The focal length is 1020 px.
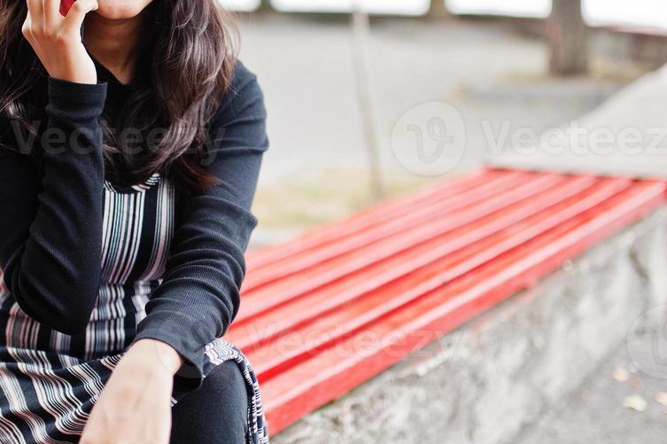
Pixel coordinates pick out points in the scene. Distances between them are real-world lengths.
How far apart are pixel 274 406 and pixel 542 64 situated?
37.9 feet

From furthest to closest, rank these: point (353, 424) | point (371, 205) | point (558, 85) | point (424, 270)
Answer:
point (558, 85) > point (371, 205) > point (424, 270) > point (353, 424)

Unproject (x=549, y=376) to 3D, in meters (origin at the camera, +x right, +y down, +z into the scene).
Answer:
(0.73, 0.52, 3.57)

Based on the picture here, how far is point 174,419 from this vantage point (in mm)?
1677

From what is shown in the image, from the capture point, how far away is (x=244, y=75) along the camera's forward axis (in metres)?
2.23

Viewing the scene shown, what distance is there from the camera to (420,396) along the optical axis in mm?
2830

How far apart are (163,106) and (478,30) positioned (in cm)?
1657

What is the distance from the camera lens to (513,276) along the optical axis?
324cm

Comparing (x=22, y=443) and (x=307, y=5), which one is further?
(x=307, y=5)

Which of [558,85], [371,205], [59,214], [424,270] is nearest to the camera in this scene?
[59,214]

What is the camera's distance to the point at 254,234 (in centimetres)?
539

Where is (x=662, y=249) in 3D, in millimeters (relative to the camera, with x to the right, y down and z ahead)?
(1399, 113, 4485)

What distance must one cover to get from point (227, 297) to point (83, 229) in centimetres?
30

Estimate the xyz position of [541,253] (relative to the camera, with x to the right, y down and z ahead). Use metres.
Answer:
(0.68, 0.10, 3.43)

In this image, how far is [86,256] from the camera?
69.5 inches

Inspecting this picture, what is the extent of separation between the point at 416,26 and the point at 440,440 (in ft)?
52.0

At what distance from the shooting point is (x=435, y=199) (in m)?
4.42

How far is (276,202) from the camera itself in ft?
20.0

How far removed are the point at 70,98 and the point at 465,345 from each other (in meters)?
1.61

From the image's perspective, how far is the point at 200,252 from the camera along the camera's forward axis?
1.91 metres

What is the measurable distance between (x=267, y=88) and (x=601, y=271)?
303 inches

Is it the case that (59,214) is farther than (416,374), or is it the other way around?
(416,374)

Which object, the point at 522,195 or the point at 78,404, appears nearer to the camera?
the point at 78,404
